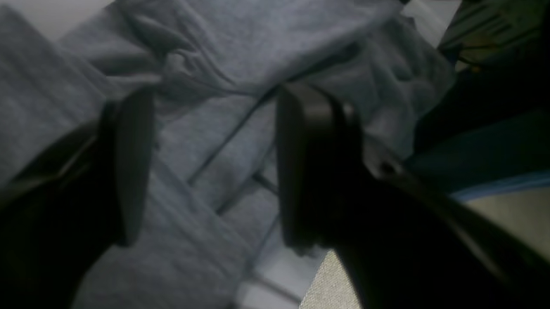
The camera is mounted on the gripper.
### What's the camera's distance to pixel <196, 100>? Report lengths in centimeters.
~23 centimeters.

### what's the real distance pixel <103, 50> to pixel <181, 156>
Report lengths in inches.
~3 inches.

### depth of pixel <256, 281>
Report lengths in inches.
~9 inches.

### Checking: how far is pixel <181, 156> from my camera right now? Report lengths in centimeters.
~21 centimeters.

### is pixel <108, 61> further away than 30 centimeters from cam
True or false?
False.

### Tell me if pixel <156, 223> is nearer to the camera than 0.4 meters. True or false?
True.

